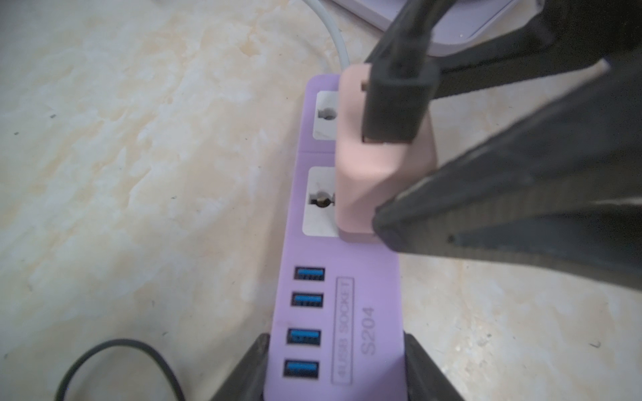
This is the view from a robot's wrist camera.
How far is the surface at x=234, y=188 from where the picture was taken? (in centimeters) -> Around 13.0 centimeters.
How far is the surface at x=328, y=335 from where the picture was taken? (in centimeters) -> Around 7.4 centimeters.
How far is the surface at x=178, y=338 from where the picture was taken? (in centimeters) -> Around 10.0 centimeters.
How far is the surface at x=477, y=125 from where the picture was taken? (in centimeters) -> Around 15.3 centimeters.
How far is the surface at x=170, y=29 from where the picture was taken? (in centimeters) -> Around 18.6 centimeters.
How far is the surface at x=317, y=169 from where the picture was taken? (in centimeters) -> Around 10.1 centimeters.
